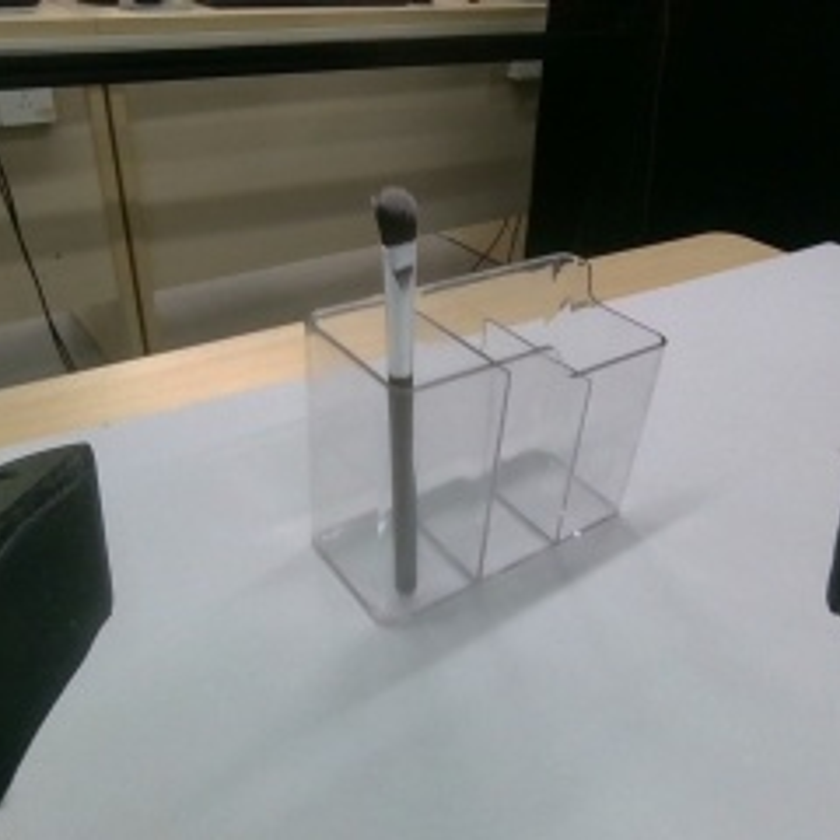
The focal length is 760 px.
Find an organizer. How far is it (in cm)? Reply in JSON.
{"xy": [533, 362], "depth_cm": 24.5}
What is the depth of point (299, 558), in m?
0.303
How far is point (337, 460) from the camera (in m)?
0.264
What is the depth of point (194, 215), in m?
1.480
